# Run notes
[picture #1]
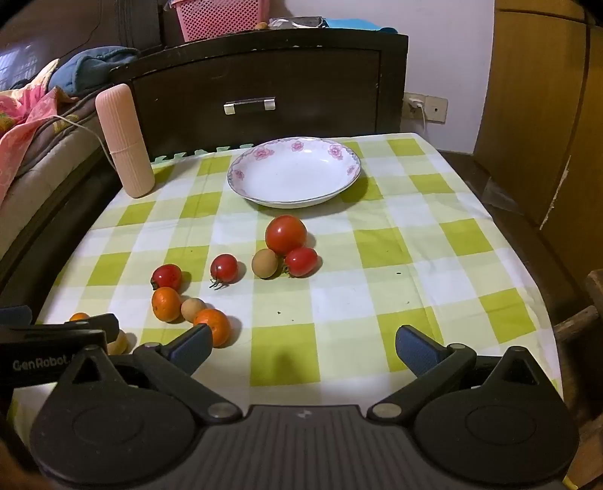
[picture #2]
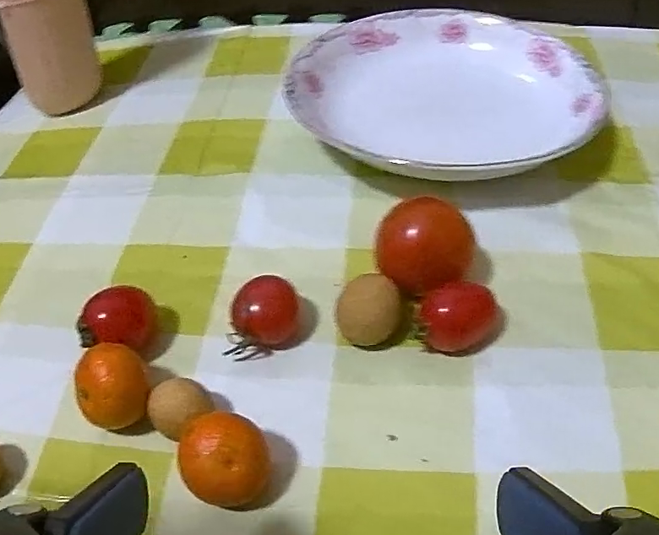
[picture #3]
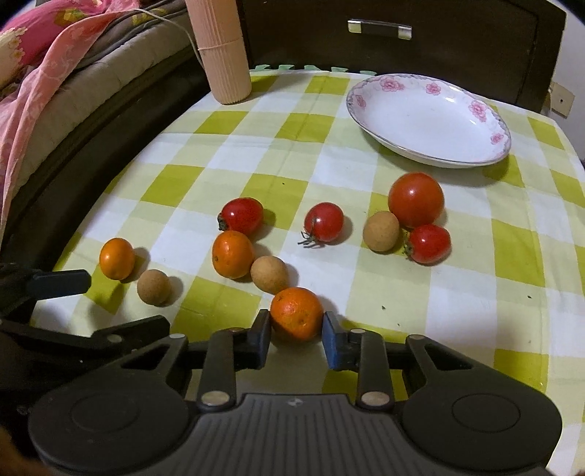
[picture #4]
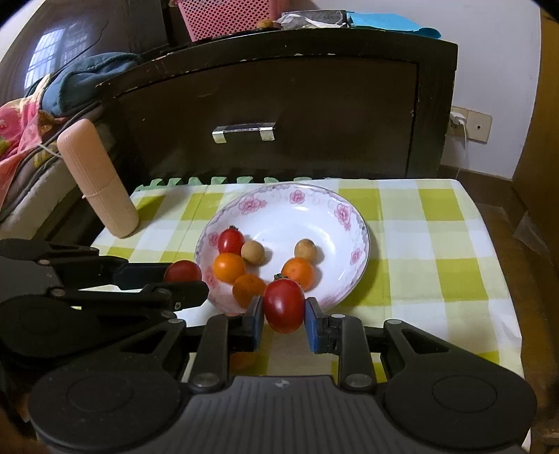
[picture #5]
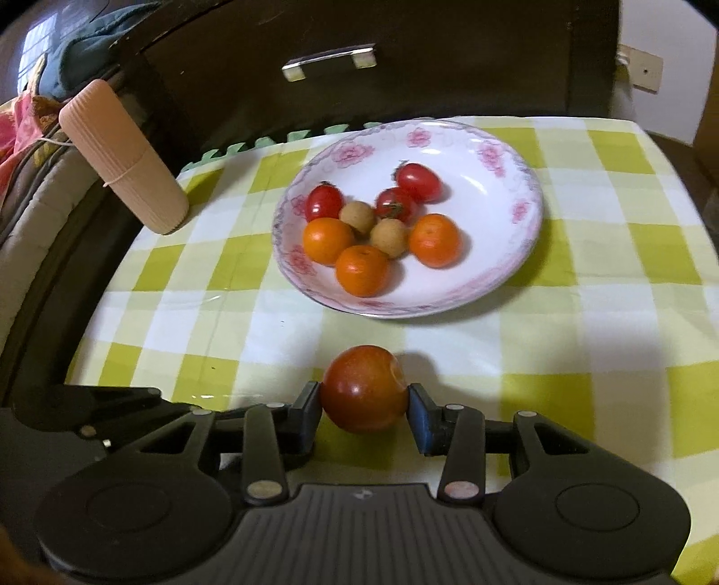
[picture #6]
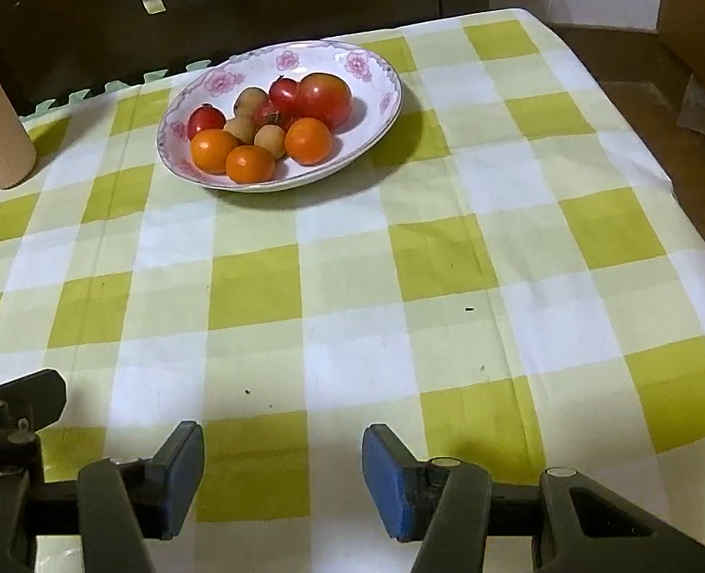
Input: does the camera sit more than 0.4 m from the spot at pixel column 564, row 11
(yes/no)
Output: Yes
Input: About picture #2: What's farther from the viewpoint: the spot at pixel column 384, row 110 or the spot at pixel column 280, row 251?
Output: The spot at pixel column 384, row 110 is farther.
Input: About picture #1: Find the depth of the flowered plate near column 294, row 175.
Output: About 0.403 m.
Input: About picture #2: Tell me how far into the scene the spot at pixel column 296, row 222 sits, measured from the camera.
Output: About 0.318 m.
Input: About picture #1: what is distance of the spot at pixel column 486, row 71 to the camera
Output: I'd say 0.652 m.
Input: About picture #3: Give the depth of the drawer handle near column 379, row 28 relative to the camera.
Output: About 0.269 m from the camera.
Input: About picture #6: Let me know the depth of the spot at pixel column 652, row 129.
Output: About 0.830 m.
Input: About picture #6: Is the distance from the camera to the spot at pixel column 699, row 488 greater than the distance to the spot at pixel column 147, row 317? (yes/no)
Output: No
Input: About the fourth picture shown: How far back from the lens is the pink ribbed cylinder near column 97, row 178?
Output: 0.277 m or so.
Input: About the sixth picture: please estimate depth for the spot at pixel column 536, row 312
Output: 0.286 m.
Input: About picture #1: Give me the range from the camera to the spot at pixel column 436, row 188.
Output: I'd say 0.373 m.
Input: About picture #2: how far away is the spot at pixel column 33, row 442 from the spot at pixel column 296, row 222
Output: My estimate is 0.165 m.
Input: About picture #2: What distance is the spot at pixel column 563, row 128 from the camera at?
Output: Roughly 0.338 m.
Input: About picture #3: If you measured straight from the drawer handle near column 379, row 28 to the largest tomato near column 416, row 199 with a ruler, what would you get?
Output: The distance is about 0.294 m.
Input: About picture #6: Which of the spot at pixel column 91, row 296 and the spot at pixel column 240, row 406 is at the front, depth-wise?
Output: That would be the spot at pixel column 240, row 406.
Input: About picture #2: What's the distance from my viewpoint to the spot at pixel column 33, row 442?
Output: Maybe 0.231 m.
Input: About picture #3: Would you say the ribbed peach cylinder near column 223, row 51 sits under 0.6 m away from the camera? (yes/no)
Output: Yes
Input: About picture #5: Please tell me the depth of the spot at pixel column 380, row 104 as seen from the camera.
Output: That's 0.298 m.
